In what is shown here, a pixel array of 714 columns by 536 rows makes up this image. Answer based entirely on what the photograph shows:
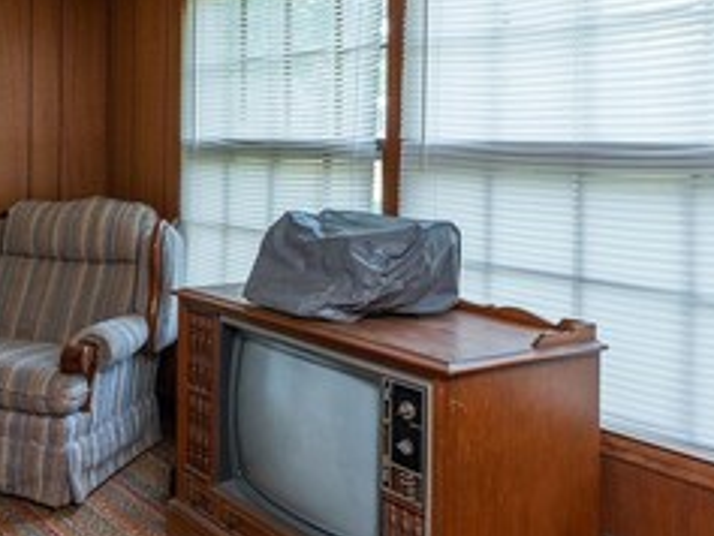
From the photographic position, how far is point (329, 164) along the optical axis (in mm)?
3422

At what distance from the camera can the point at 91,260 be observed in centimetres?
376

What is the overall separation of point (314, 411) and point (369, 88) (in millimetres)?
1312

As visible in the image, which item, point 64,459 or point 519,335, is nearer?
point 519,335

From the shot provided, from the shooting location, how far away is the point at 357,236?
8.28 ft

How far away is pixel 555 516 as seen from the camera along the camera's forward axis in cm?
233

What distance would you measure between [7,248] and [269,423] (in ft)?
6.50

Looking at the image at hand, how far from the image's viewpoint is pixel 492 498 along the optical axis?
7.17 ft

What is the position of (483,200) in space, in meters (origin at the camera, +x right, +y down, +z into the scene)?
(0.36, -0.22, 2.96)

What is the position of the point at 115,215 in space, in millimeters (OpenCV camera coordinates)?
(-1025, -221, 3753)

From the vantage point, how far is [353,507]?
2334mm

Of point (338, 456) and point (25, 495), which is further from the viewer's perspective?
point (25, 495)

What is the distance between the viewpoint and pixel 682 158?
2519mm

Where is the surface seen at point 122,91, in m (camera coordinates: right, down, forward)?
(-1.17, -0.88, 4.38)

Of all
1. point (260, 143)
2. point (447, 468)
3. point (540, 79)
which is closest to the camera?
point (447, 468)

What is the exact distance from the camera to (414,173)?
3114 millimetres

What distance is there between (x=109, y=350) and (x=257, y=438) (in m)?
0.82

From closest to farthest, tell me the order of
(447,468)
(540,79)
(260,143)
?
(447,468), (540,79), (260,143)

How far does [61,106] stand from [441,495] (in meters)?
3.04

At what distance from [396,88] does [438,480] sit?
147cm

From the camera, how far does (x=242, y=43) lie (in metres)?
3.73

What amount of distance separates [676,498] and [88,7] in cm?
331

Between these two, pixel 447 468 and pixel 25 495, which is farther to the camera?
pixel 25 495
